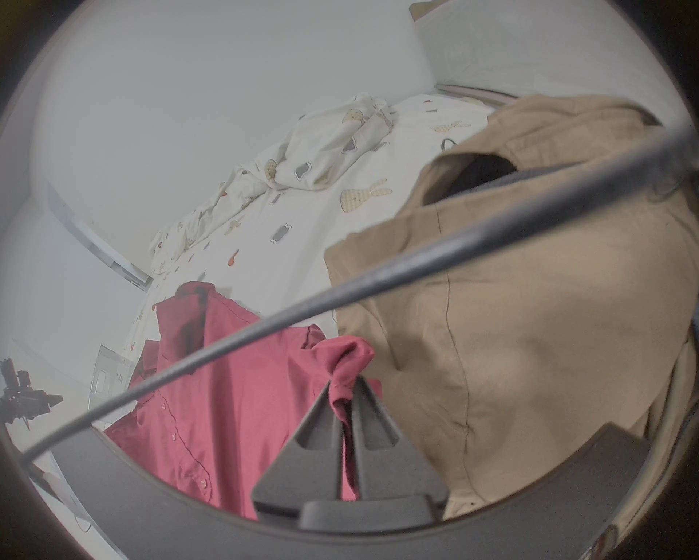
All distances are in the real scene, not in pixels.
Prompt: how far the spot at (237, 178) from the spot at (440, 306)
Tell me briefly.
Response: Somewhere around 78.2 centimetres.

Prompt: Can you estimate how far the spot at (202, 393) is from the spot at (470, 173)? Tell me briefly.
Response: approx 32.7 centimetres

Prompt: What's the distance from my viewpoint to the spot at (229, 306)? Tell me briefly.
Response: I'd estimate 23.9 centimetres.

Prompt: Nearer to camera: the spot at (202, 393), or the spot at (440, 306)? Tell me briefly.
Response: The closer one is the spot at (440, 306).

